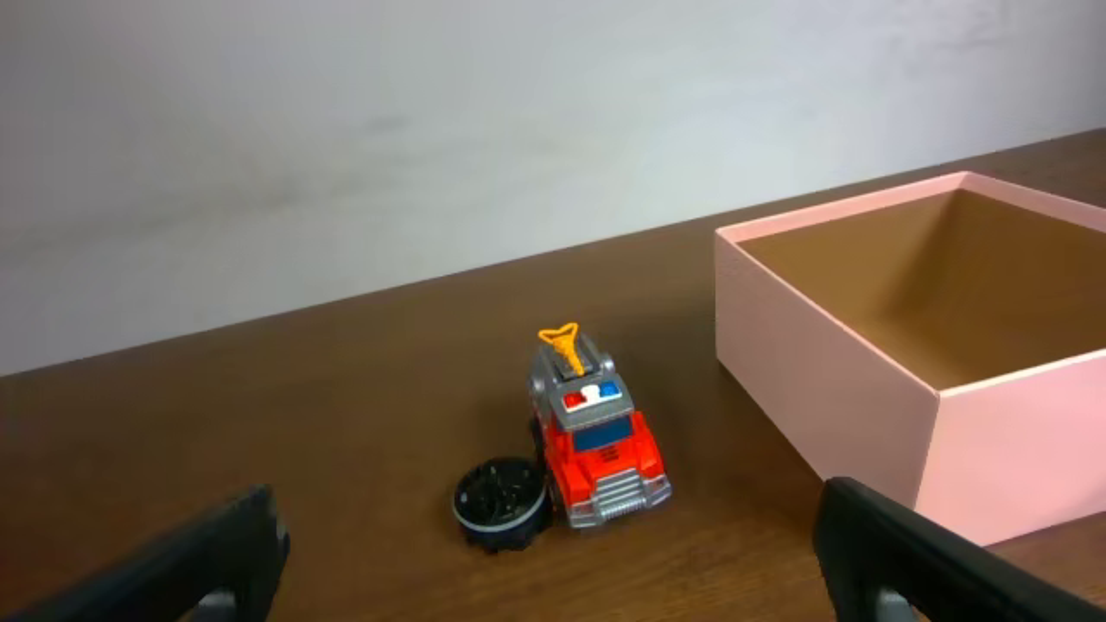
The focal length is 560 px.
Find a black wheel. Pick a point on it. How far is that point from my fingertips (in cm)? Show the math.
Where the fingertips would meet: at (549, 511), depth ~ 9.5 cm
Black wheel: at (502, 498), depth ~ 30.5 cm
Ahead = object depth - fingertip depth = 30.5 - 9.5 = 21.0 cm
Right of the fingertips ~ -2.8 cm
Down from the fingertips ~ 6.7 cm
Distance = sqrt(ahead**2 + right**2 + down**2) = sqrt(21.0**2 + (-2.8)**2 + 6.7**2) = 22.2 cm
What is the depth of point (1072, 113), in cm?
69.2
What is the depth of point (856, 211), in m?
0.37
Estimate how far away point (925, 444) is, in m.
0.21
